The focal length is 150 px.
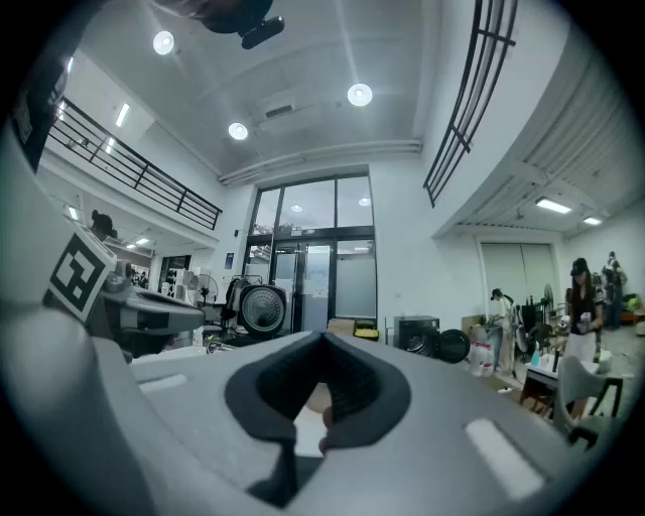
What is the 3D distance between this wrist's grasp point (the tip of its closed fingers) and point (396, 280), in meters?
3.010

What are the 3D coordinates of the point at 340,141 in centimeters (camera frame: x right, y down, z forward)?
(41.3, -317.4, 350.6)

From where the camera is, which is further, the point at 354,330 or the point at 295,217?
the point at 295,217

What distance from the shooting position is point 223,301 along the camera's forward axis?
352.7 cm

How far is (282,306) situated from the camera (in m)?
0.743

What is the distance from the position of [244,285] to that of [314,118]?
4.410 m

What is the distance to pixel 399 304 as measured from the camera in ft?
8.628

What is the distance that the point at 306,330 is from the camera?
10.578 ft

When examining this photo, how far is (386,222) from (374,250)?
2.202ft

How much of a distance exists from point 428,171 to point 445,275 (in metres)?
2.404

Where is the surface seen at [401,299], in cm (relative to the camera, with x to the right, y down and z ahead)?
(144.6, 77.2, 264.3)

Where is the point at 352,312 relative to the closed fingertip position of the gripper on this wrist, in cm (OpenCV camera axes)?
(58.6, 109.1, 298.7)

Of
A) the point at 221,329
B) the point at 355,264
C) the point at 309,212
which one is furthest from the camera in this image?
the point at 309,212

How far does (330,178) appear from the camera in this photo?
4019 millimetres

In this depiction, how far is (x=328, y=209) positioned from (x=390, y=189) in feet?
5.249

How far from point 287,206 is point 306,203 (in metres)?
0.585

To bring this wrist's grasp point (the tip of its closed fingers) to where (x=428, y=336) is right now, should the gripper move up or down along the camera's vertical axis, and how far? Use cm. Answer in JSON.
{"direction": "down", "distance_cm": 101.6}

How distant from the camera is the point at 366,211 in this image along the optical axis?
3.557 metres

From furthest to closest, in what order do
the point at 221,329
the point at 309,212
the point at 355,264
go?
the point at 309,212 > the point at 355,264 > the point at 221,329

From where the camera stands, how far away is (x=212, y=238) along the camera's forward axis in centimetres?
388.5

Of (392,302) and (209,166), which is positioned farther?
(209,166)

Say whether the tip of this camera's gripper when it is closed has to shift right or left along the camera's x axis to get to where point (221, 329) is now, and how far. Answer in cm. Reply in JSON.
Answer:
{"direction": "left", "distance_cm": 186.1}

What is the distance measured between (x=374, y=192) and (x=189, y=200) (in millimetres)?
4925

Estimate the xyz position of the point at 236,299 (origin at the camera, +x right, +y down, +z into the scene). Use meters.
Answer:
(-2.064, 0.955, 3.198)

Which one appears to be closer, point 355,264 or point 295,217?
point 355,264

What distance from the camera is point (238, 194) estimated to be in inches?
172.58

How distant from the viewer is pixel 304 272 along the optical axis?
3.538 metres
